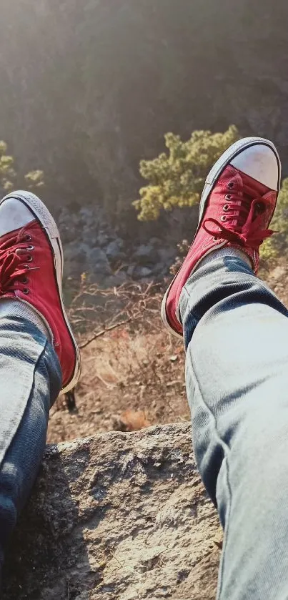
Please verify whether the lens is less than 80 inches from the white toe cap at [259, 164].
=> yep
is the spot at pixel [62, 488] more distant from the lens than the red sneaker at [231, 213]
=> nope
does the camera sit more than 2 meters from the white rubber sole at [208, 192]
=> nope
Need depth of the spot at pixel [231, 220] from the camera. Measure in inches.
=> I'd estimate 31 inches.
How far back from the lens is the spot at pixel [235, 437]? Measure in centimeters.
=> It's about 49 centimeters away.
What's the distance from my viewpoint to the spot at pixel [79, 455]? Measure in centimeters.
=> Close to 63 centimeters.
